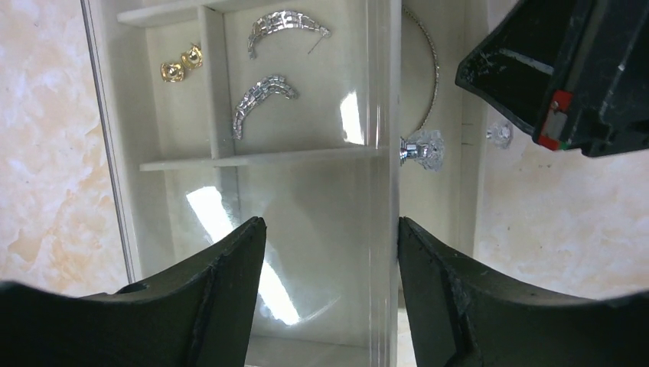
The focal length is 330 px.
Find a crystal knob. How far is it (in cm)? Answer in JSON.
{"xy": [422, 147], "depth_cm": 22.8}
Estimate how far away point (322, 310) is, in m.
0.18
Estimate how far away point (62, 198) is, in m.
0.29
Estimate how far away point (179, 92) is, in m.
0.18
